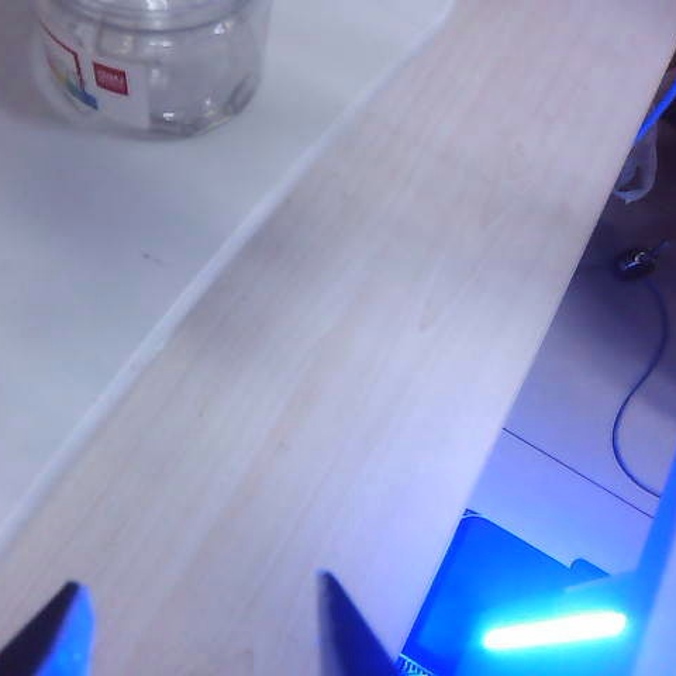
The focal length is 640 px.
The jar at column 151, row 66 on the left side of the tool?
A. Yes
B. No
A
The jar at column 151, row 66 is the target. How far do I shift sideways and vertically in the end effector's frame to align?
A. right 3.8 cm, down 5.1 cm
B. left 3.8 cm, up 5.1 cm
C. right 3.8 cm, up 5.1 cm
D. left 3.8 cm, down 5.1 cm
B
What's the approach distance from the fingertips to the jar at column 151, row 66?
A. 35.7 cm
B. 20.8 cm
B
